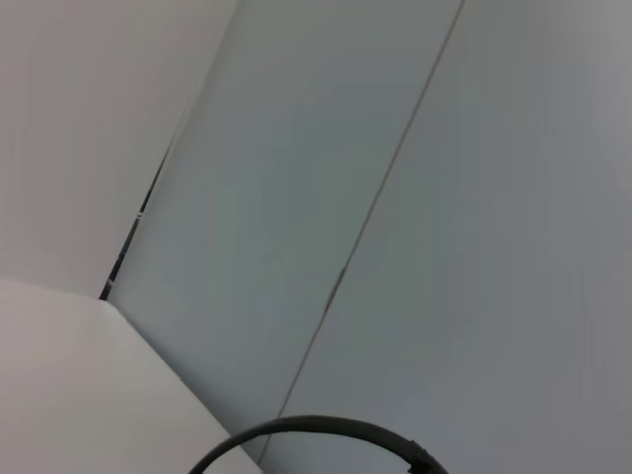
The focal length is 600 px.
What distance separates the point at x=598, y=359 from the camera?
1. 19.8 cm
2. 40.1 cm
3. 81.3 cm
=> 2
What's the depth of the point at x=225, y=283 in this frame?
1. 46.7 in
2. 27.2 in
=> 2
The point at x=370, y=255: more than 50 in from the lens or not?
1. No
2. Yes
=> 1
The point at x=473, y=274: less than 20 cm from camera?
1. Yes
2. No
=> 2
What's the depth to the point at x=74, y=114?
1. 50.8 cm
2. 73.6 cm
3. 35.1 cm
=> 2
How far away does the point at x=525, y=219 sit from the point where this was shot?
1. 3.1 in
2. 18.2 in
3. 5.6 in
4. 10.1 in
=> 2
